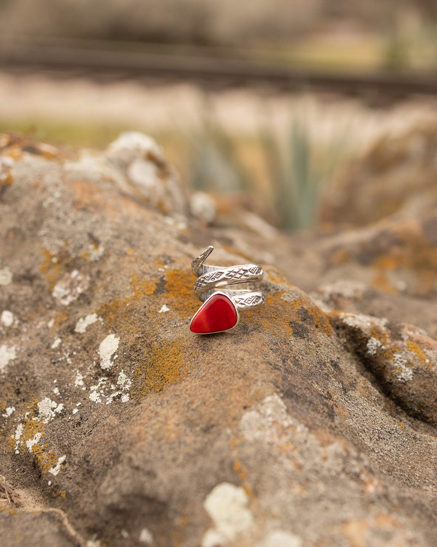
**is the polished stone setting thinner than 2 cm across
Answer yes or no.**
yes

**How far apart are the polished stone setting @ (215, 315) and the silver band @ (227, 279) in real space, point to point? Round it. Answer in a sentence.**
The 3D distance between the polished stone setting @ (215, 315) and the silver band @ (227, 279) comes to 2 cm.

